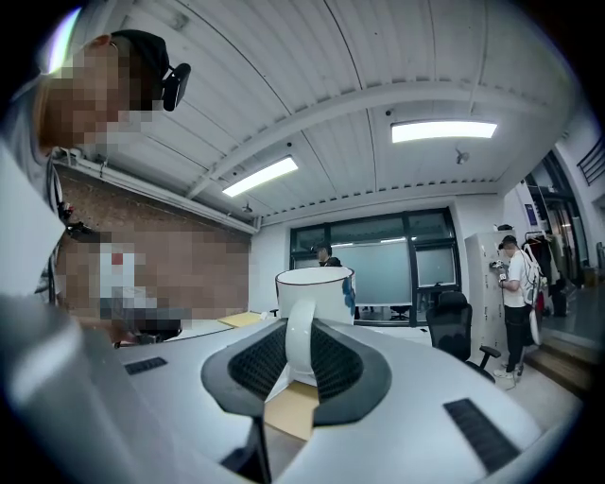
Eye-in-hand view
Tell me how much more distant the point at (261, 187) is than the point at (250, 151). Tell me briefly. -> Around 3.3 feet deeper.
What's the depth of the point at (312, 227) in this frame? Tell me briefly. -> Maybe 11.3 feet.
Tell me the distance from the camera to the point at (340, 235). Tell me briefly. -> Estimated at 10.3 feet.
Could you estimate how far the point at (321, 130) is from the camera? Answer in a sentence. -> I'd estimate 4.3 feet.
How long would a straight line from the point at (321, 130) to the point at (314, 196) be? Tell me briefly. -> Straight line: 4.5 feet.
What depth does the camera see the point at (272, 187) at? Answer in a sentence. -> The depth is 7.9 feet.
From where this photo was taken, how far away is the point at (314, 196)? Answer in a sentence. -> The depth is 8.8 feet.
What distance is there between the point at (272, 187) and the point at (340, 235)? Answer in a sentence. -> They're about 5.8 feet apart.
